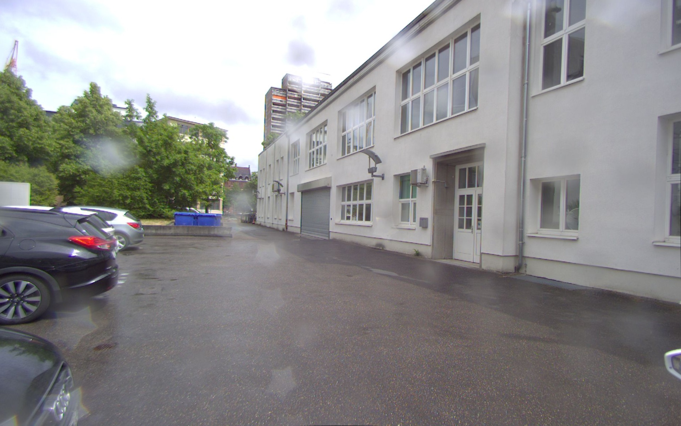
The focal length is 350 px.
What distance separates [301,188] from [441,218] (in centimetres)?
1540

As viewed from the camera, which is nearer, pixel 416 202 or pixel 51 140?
pixel 416 202

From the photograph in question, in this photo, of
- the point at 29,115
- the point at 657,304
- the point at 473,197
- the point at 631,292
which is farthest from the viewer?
the point at 29,115

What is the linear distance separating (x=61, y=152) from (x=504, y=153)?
4170 centimetres

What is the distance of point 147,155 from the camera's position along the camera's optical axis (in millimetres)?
24462

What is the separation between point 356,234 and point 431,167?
21.7 feet

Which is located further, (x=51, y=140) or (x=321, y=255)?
(x=51, y=140)

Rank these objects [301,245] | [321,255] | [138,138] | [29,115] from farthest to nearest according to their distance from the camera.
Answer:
[29,115]
[138,138]
[301,245]
[321,255]

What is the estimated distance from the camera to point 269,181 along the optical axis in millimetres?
38652

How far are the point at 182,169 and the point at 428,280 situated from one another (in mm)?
20236

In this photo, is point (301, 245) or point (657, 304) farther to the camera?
point (301, 245)

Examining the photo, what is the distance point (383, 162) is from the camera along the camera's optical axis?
15.5 meters

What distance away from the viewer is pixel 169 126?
84.2 feet

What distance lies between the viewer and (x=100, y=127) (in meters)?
36.5

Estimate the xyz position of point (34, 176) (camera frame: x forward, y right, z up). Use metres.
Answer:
(22.07, -19.49, 2.39)

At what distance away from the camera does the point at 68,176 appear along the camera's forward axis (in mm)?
34462

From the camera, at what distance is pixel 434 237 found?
12353 millimetres

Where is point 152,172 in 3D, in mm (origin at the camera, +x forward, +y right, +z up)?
(24762, -13529, 2922)

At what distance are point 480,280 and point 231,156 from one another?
179 ft

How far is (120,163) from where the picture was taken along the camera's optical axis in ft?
78.8

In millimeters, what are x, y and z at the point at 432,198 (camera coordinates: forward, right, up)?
(12342, 3175, 560)

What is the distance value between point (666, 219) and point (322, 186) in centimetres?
1759

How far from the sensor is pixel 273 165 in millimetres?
36341
